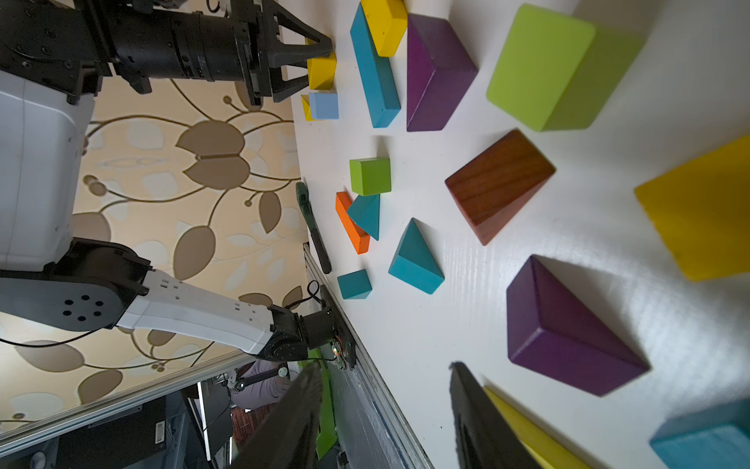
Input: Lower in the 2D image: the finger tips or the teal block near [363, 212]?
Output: the finger tips
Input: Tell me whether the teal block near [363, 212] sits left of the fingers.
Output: yes
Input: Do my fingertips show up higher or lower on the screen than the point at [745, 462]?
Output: higher
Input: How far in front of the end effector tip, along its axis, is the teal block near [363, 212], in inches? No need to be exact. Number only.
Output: 8
